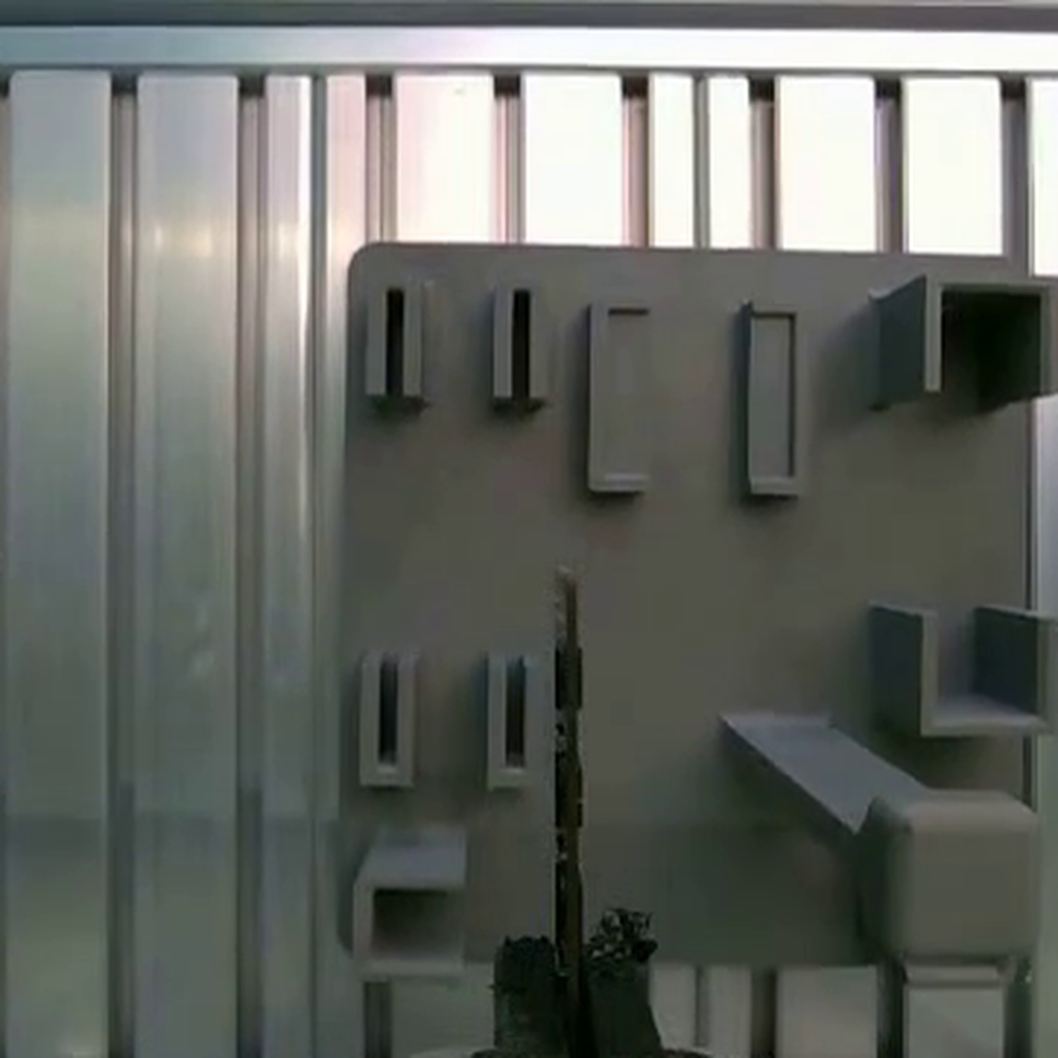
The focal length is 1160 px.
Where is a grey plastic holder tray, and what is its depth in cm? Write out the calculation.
Location: (764, 445)
Edge pixels: (699, 252), (699, 963)
Apparent size = 963 − 252 = 711 px
Physical size ≈ 21.5 cm
Depth = focal length × physical size / apparent size = 1160 × 21.5 / 711 = 35.1 cm
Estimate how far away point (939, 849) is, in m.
0.21
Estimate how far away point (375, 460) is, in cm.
34.8
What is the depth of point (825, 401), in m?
0.35
